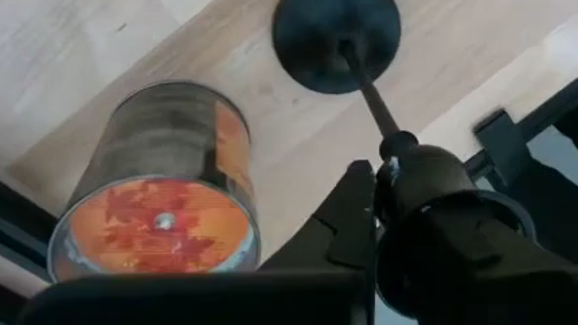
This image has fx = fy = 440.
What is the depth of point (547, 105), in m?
0.296
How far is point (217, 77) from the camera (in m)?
0.235
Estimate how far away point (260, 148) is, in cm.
25.9
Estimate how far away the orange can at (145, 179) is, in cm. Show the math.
True size ~ 6.6 cm
Endpoints: (78, 184), (247, 173)
Apparent size = sqrt((247 - 78)**2 + (184 - 173)**2) = 169 px
Distance from the camera = focal length * true size / apparent size = 440 * 6.6 / 169 = 17.2 cm
